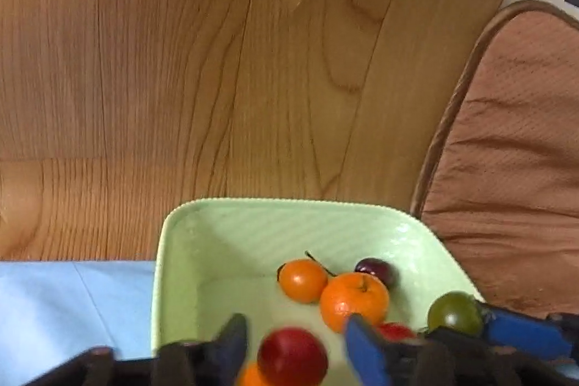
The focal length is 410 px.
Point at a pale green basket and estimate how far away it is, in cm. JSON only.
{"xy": [220, 250], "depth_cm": 25.3}
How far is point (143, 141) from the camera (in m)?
0.257
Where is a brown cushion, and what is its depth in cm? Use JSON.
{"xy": [547, 138], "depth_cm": 30.7}
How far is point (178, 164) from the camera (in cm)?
27.5
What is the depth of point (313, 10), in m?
0.221
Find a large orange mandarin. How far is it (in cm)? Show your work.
Position in the image: (352, 292)
Opposite edges: (320, 308), (388, 293)
Apparent size = sqrt((388 - 320)^2 + (308 - 293)^2) = 70 px
Actual size ≈ 4.0 cm
Distance = focal length * actual size / apparent size = 410 * 4.0 / 70 = 23.4 cm
